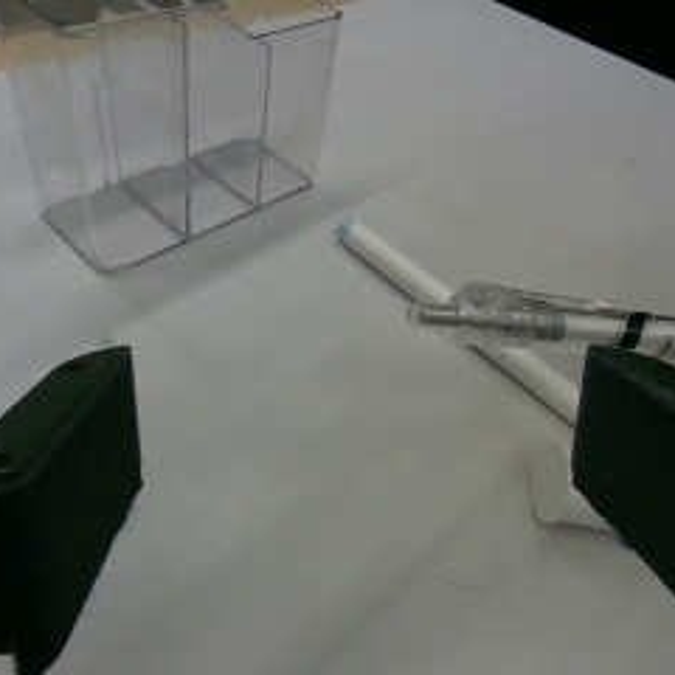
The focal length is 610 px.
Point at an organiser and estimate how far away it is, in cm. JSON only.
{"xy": [170, 91], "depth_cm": 22.0}
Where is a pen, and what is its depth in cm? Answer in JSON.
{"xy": [493, 316], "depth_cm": 13.7}
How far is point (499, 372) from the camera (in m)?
0.248
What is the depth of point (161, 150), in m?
0.235
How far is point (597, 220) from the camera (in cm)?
33.4
